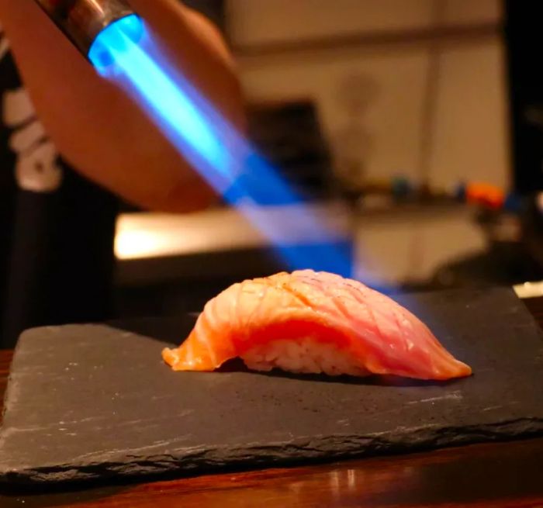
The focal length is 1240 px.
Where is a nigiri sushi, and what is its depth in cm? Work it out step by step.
Pixel: (313, 330)
Edges: (164, 349), (469, 368)
Apparent size = sqrt((469 - 164)**2 + (368 - 349)**2) = 306 px
Real size ~ 8.3 cm
Distance from the camera = focal length * real size / apparent size = 1240 * 8.3 / 306 = 33.6 cm
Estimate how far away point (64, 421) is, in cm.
32.6
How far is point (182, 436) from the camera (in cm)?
31.9
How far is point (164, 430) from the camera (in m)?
0.321
